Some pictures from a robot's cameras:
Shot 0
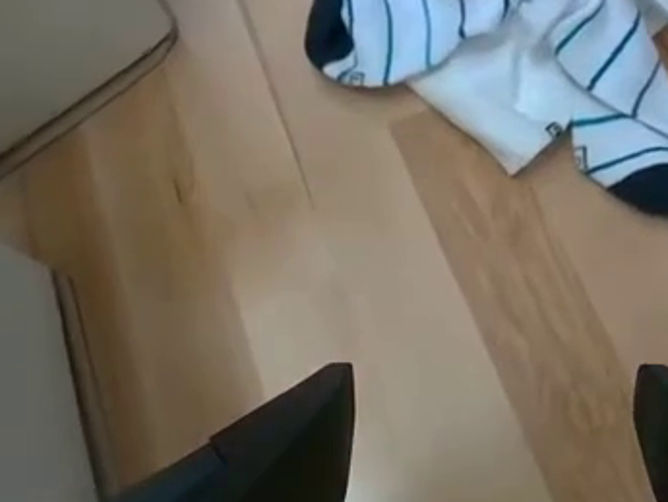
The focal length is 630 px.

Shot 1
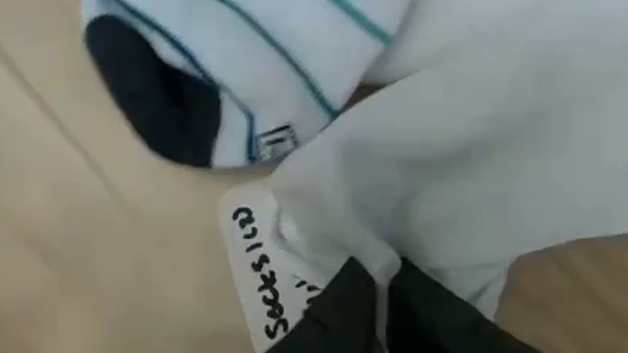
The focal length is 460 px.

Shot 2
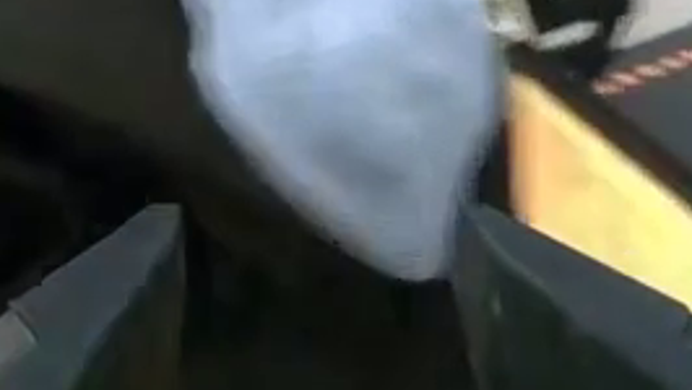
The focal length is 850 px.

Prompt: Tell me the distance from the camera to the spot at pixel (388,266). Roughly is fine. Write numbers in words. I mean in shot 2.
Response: thirteen centimetres

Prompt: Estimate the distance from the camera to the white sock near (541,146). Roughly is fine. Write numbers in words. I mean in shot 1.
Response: ten centimetres

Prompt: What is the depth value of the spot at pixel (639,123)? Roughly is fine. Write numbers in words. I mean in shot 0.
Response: twenty-four centimetres

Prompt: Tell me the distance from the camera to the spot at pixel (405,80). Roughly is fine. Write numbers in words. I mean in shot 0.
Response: twenty-eight centimetres

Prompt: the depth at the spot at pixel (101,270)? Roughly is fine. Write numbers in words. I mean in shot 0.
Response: twenty-nine centimetres

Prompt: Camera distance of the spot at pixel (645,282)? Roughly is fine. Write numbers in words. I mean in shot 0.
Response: twenty-three centimetres

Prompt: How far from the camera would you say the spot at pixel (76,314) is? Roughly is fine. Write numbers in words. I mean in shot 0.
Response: twenty-eight centimetres

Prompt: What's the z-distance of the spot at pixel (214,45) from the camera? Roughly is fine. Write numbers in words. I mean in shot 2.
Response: twelve centimetres

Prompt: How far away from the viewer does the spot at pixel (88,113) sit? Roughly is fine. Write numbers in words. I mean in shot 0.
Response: thirty-two centimetres

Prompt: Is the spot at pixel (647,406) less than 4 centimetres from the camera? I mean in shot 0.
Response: no

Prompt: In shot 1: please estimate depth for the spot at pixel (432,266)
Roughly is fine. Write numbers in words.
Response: eleven centimetres

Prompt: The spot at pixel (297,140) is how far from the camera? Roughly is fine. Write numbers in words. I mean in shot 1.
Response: eleven centimetres

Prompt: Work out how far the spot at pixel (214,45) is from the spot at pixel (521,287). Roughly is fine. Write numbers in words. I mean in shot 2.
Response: six centimetres

